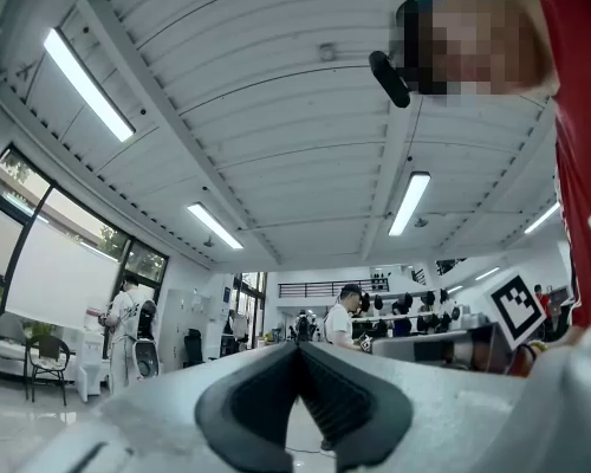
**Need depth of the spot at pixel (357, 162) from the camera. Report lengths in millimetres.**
approximately 1818 mm

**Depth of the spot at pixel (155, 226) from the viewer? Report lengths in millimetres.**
approximately 2728 mm

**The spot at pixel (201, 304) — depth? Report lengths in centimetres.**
approximately 319.1 cm

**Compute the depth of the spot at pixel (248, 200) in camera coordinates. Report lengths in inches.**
approximately 93.4 in

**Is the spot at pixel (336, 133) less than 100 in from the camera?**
yes

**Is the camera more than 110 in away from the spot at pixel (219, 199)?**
no

